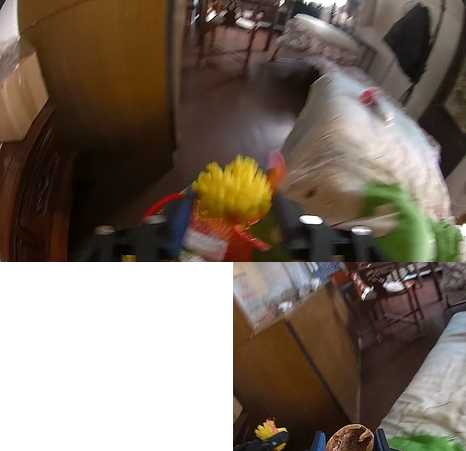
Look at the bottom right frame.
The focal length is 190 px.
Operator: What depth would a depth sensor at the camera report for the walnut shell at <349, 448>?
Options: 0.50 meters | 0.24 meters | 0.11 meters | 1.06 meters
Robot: 0.11 meters
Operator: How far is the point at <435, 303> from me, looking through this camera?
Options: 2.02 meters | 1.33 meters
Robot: 2.02 meters
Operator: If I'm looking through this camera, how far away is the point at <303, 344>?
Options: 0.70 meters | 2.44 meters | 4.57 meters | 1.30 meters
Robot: 0.70 meters
